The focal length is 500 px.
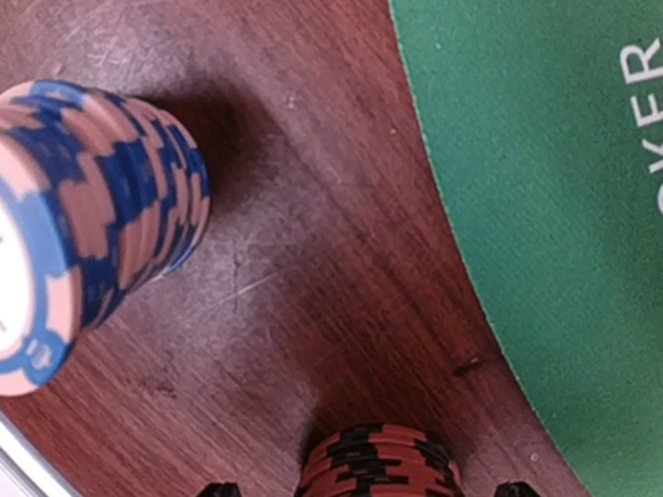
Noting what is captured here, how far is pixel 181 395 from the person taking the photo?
0.373 ft

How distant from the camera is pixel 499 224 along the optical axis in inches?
3.67

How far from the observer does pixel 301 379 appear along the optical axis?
109mm

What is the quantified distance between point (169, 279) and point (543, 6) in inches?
3.70

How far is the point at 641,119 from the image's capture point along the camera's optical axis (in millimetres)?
84

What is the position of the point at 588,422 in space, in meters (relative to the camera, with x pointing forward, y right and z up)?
(0.103, 0.060, -0.041)

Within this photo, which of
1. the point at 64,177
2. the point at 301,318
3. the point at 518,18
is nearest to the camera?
the point at 64,177

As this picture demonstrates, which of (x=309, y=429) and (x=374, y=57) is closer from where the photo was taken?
(x=374, y=57)

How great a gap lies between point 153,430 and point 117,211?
0.076 metres

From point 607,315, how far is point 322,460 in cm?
7.0

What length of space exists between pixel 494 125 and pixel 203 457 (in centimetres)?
10.3

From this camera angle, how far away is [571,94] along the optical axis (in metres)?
0.085

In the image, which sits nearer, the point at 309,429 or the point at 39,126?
the point at 39,126

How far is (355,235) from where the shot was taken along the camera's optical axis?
0.324ft

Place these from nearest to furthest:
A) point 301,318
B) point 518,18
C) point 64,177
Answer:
point 64,177 → point 518,18 → point 301,318

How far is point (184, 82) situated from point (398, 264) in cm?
5.6

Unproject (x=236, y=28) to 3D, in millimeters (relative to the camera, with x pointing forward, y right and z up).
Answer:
(90, -19, 42)

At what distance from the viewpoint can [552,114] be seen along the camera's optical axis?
0.086 metres

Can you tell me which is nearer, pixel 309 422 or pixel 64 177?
pixel 64 177

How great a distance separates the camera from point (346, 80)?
0.091m

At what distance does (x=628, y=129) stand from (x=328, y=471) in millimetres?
93

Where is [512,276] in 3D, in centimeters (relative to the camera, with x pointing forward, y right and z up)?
(9.6, 3.6, -0.6)

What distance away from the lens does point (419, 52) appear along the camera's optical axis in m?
0.086
